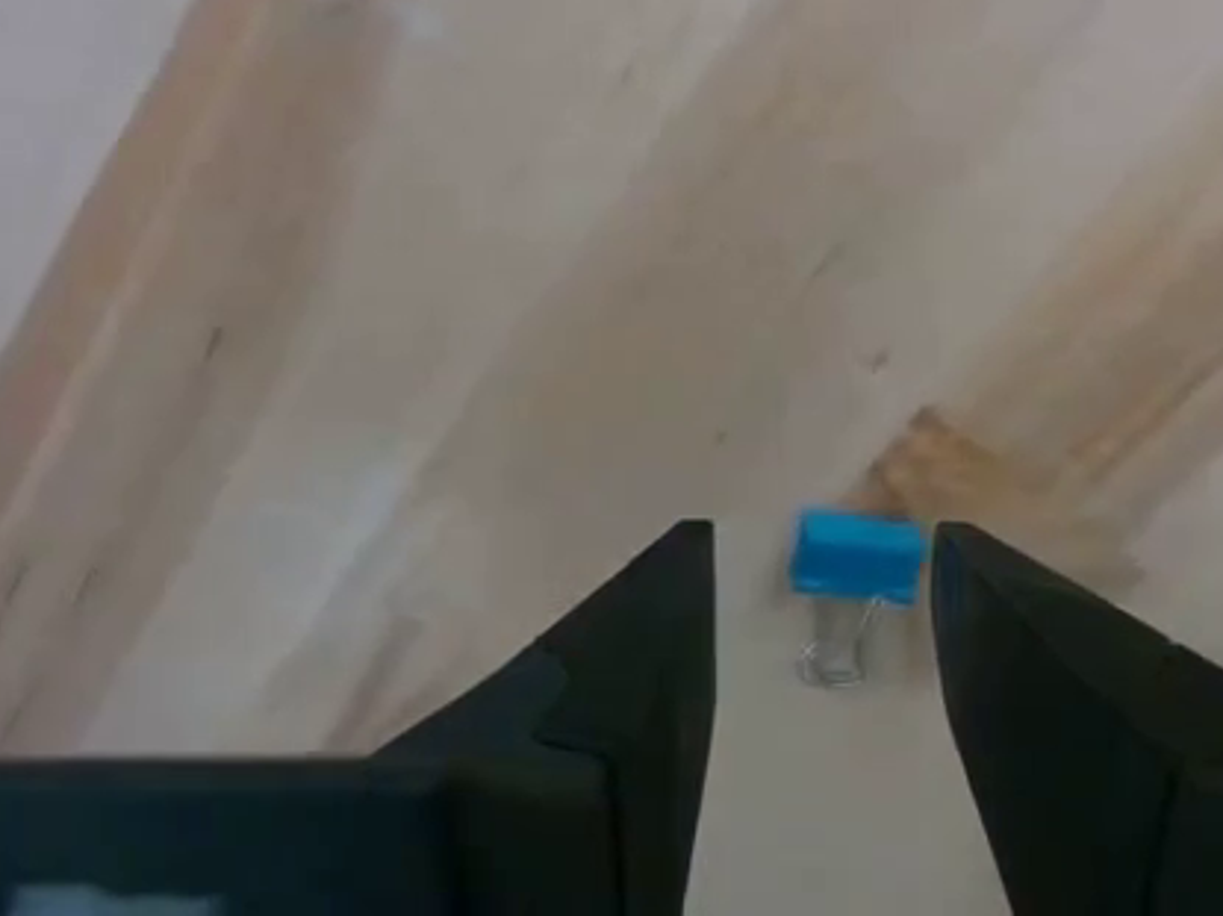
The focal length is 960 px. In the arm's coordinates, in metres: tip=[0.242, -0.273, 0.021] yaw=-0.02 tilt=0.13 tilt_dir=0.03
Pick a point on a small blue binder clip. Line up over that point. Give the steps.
Small blue binder clip: pixel (856, 558)
Spot straight below the gripper: (799, 496)
Gap right in the picture: about 0.007 m
Gap up in the picture: about -0.007 m
Picture right, in the arm's axes = (cos(yaw), sin(yaw)) = (cos(-0.02), sin(-0.02)) = (1.000, -0.020)
Picture up, in the arm's axes = (-sin(yaw), cos(yaw)) = (0.020, 1.000)
Move = gap right * picture right + gap up * picture up = 0.007 * (1.000, -0.020) + (-0.007) * (0.020, 1.000) = (0.007, -0.007) m
Target = tip + move = (0.242, -0.273) + (0.007, -0.007) = (0.249, -0.280) m
Distance to move = sqrt(0.007^2 + (-0.007)^2) = 0.010 m
Already lined up (within 0.02 m)? 0.010 < 0.02, so yes
